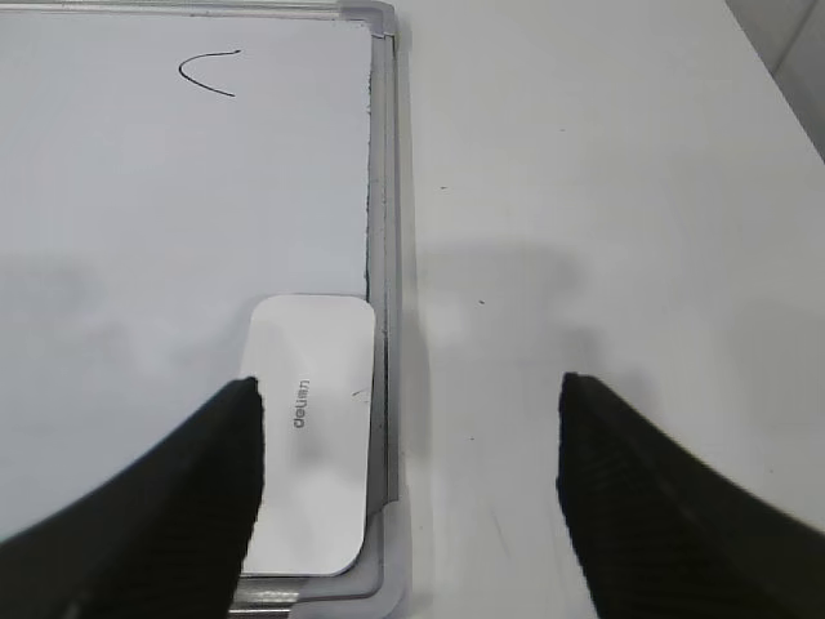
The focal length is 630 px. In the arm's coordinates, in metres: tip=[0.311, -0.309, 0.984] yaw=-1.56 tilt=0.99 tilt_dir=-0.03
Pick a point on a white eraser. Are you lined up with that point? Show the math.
White eraser: at (317, 426)
Where the gripper would land if lowered straight down: (377, 571)
Offset right in the picture ≈ -0.028 m
Offset up in the picture ≈ 0.057 m
Picture right, in the arm's axes = (cos(yaw), sin(yaw)) = (cos(-1.56), sin(-1.56)) = (0.011, -1.000)
Picture up, in the arm's axes = (-sin(yaw), cos(yaw)) = (1.000, 0.011)
Move = offset right × picture right + offset up × picture up = -0.028 × (0.011, -1.000) + 0.057 × (1.000, 0.011) = (0.057, 0.029) m
New position = tip + move = (0.311, -0.309) + (0.057, 0.029) = (0.368, -0.280) m
Length of the move = √(0.057² + 0.029²) = 0.064 m
Lined up (within 0.02 m)? 0.064 ≥ 0.02, so no
